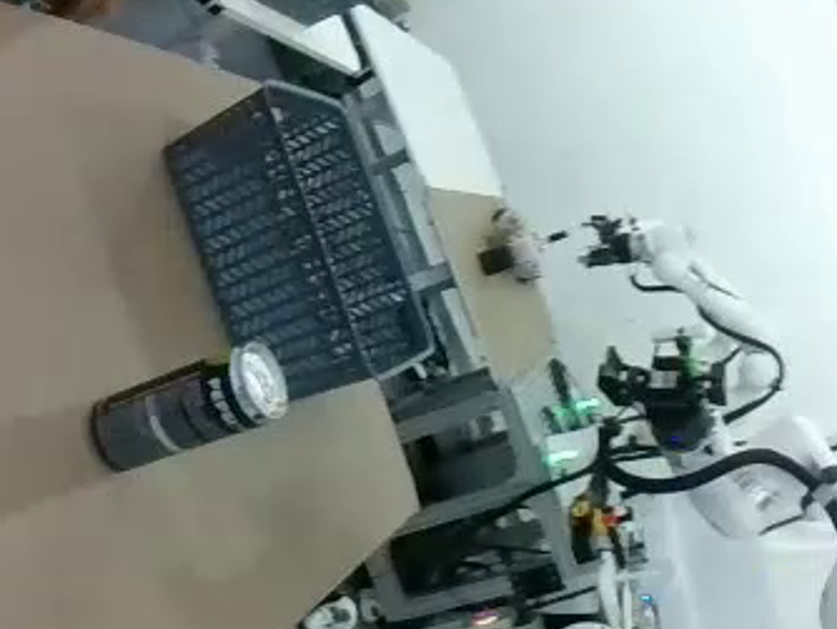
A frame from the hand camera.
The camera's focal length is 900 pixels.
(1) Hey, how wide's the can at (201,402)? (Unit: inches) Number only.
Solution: 2.1
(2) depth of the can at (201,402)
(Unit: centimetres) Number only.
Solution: 59.5
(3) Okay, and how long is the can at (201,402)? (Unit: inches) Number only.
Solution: 5.8
